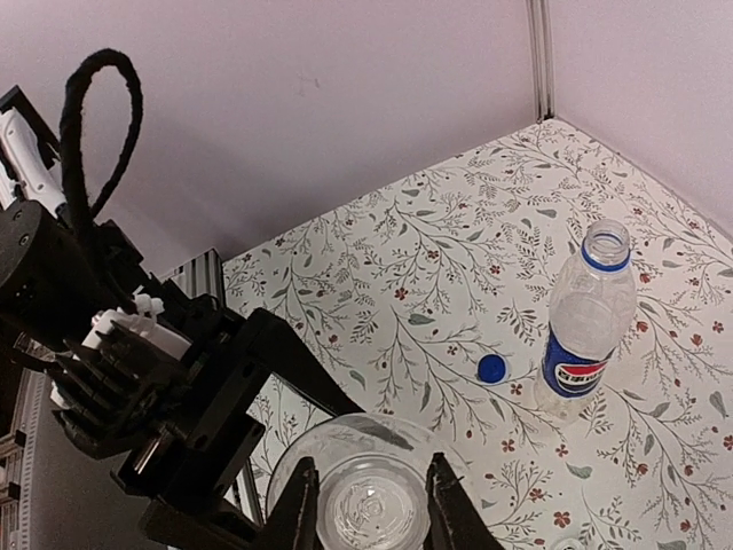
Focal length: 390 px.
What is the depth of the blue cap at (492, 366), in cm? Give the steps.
True size: about 3.1 cm
Endpoints: (492, 354), (492, 383)
Apparent size = 383 - 354 = 29 px
Distance = focal length * true size / apparent size = 390 * 3.1 / 29 = 41.7 cm
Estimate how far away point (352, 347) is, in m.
0.47
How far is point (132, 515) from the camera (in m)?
0.38
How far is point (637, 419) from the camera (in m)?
0.31
